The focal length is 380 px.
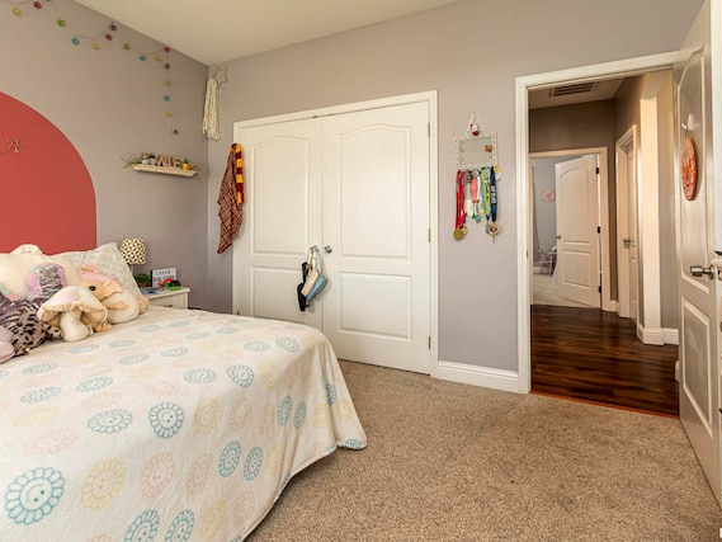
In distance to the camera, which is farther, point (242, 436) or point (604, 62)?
point (604, 62)

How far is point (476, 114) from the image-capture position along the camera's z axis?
267cm

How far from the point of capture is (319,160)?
10.6 ft

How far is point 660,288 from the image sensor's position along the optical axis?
12.1 ft

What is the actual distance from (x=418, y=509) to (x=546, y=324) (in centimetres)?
368

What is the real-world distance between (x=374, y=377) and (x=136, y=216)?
2.26 metres

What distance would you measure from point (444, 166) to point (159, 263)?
246 cm

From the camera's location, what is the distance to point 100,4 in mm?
2654

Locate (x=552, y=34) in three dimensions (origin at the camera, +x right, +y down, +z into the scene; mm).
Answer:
(1217, -1502, 2460)

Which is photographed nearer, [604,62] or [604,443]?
[604,443]

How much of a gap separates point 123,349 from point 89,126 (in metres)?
2.09

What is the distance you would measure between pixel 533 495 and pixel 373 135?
99.3 inches

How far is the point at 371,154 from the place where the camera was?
3034 mm

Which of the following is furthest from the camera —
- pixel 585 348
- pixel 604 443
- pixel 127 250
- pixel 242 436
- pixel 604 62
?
pixel 585 348

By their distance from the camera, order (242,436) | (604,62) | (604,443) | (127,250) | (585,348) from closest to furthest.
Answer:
(242,436) → (604,443) → (604,62) → (127,250) → (585,348)

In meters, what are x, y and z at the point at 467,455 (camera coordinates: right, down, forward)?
(0.51, 0.88, 1.84)

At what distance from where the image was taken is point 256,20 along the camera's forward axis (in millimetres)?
2919

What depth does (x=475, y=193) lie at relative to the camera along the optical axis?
8.76 ft

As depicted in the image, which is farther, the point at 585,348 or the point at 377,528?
the point at 585,348

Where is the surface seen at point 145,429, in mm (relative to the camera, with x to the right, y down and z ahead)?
(-545, 400, 961)

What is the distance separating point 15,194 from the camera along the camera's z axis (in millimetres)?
2329

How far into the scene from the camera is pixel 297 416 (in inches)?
61.3

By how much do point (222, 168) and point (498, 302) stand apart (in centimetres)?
275
